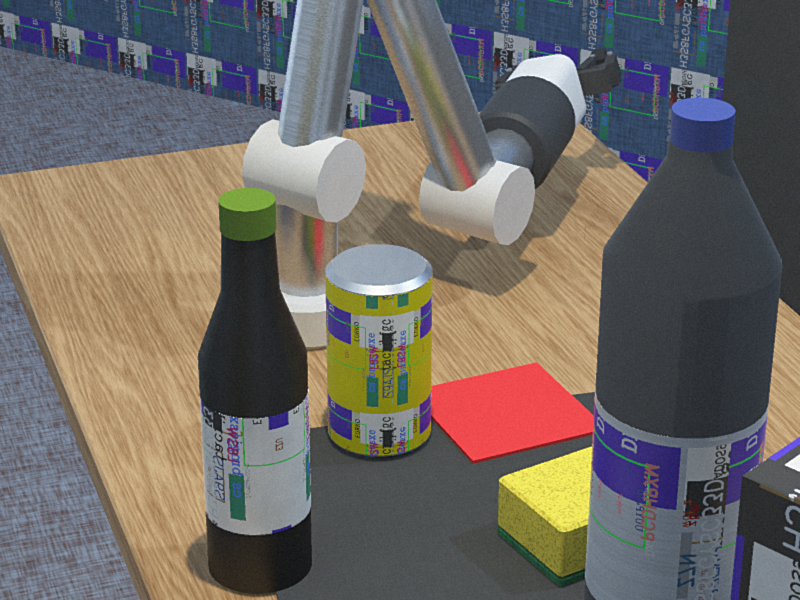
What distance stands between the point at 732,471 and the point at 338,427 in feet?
1.082

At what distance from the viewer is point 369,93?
4.144 metres

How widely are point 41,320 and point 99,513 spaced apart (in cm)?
151.9

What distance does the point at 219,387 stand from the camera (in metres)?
1.070

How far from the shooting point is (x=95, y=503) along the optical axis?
9.599 ft

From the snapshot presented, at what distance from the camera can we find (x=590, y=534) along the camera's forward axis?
1.049m

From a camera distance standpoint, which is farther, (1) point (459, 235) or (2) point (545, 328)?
(1) point (459, 235)

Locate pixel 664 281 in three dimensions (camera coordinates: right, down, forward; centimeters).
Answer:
(12.6, -0.9, 94.7)

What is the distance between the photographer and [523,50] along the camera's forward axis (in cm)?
390.6

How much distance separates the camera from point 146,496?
48.01 inches

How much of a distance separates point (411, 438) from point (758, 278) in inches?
13.95

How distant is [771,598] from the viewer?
87.1 centimetres

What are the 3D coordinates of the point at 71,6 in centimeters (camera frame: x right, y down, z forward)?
(-73.9, -66.1, 448.2)

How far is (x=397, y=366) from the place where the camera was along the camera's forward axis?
4.008 feet

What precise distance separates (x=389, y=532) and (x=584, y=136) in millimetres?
637

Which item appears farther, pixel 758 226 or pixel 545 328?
pixel 545 328

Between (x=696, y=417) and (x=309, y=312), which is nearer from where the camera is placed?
(x=696, y=417)
